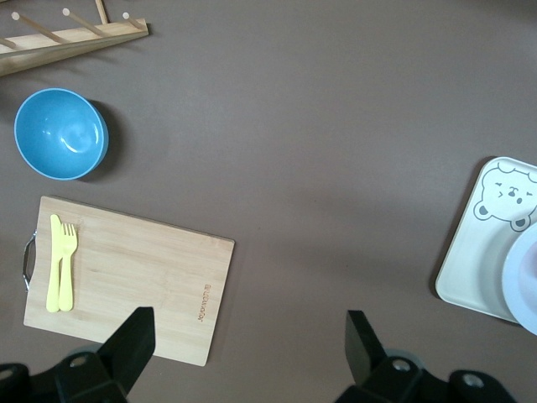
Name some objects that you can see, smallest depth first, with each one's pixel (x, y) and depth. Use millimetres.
- wooden rack: [18, 54], 466 mm
- blue bowl: [59, 134], 511 mm
- yellow fork: [70, 237], 537 mm
- white bear tray: [502, 204], 546 mm
- wooden cutting board: [122, 263], 547 mm
- yellow knife: [52, 300], 550 mm

